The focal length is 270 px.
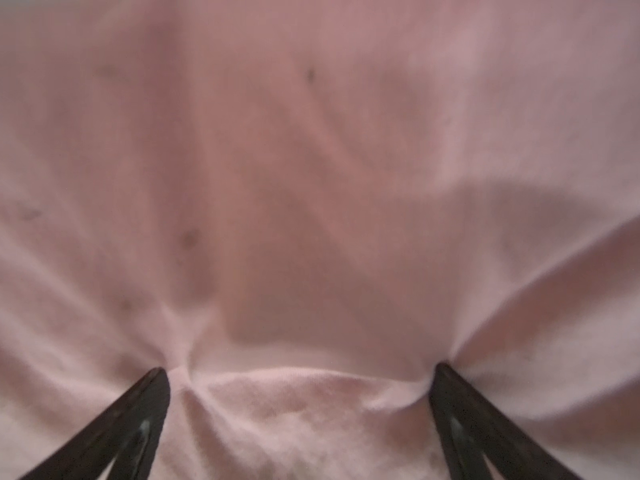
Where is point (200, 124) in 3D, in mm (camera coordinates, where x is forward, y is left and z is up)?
(80, 37, 33)

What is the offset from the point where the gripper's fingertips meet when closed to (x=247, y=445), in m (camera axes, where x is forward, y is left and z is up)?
(0.009, 0.021, -0.026)

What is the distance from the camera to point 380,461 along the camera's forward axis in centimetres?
10.1

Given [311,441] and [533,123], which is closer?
[533,123]

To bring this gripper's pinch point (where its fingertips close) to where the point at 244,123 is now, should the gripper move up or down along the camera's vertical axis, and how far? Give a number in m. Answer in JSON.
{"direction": "up", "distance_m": 0.081}

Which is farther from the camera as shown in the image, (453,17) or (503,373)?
(503,373)

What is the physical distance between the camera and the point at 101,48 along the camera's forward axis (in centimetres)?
7.8

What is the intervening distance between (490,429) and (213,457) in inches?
3.92

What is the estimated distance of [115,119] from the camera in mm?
83

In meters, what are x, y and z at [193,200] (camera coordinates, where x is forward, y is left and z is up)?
(0.088, 0.043, 0.013)

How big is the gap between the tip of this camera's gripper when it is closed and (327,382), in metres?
0.010

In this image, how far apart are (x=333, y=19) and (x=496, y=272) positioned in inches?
3.15

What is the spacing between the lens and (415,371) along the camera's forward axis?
0.304 ft

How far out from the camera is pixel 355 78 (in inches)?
2.77

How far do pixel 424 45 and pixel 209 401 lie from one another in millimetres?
127

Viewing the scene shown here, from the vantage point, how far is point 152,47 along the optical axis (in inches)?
3.00

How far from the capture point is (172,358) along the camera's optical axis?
0.103 metres

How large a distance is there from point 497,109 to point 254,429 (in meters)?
0.123

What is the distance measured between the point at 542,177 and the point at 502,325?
0.043m

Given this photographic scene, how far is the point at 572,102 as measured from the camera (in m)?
0.066

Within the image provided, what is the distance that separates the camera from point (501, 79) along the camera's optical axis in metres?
0.066

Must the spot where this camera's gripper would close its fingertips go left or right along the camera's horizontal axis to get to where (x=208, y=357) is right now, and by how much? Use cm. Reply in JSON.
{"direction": "left", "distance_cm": 3.4}

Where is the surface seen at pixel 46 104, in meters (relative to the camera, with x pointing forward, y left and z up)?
(0.085, 0.094, 0.044)

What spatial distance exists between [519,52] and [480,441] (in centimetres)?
9.1
